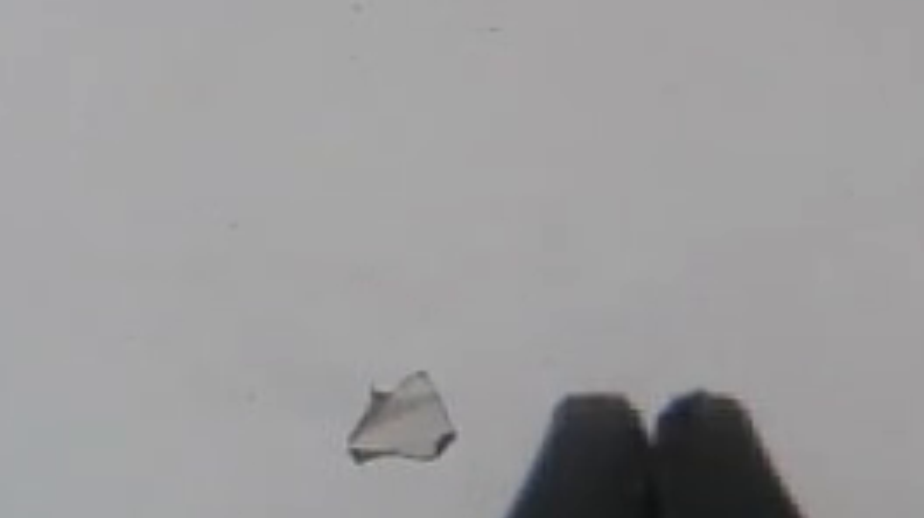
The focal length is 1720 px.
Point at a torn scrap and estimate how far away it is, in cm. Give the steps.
Position in the image: (400, 428)
Opposite edges: (351, 447), (442, 409)
Size in pixels = sqrt((442 - 351)^2 + (447 - 409)^2) = 99 px
Real size ≈ 2.0 cm
Depth = focal length * real size / size in pixels = 1720 * 2.0 / 99 = 34.7 cm
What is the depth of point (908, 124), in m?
0.45
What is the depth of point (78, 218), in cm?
38.7
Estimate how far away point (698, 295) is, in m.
0.39
